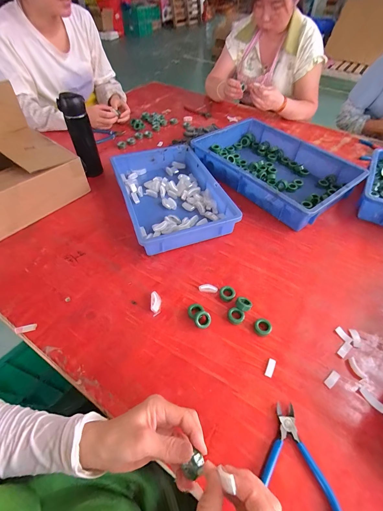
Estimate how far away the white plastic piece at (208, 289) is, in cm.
50.6
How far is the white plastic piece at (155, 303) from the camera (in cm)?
48.6
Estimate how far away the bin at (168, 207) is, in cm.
67.0
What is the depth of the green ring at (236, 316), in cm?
47.1
